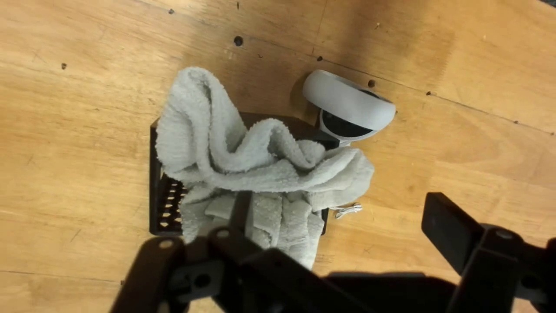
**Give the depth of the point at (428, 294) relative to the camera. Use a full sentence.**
Along the camera's viewing axis, the point at (428, 294) is 3.4 in out.

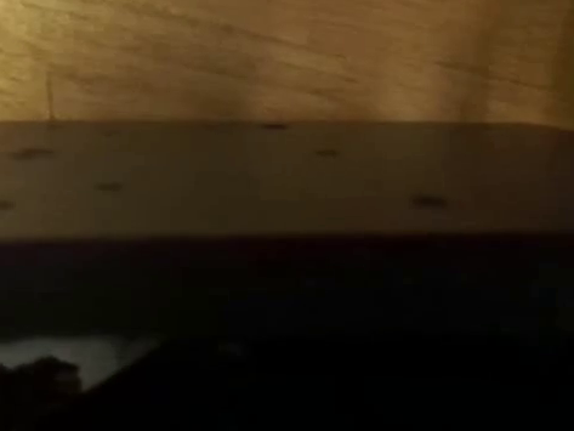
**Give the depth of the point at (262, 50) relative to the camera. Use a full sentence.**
Along the camera's viewing axis, the point at (262, 50) is 8.9 in out.

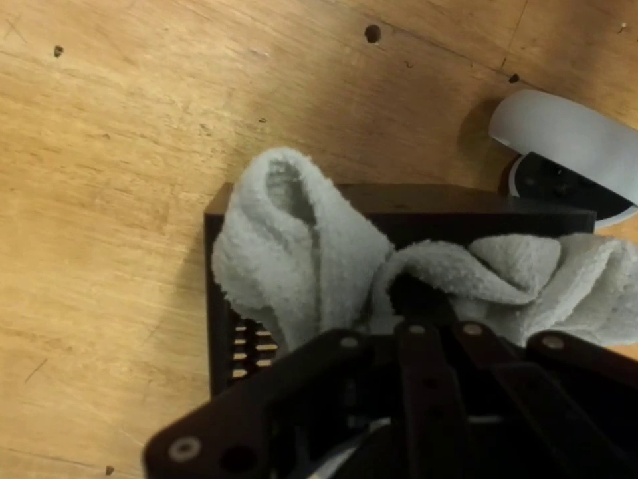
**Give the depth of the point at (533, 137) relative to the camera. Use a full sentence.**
Along the camera's viewing axis, the point at (533, 137) is 8.9 in out.

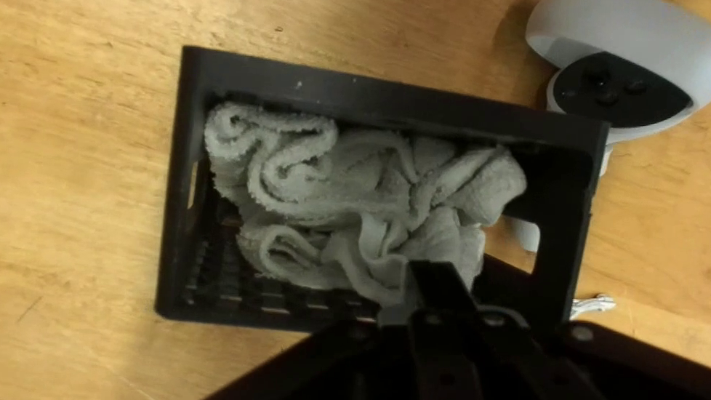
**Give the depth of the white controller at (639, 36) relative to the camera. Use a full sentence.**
Along the camera's viewing axis, the white controller at (639, 36) is 8.9 in out.

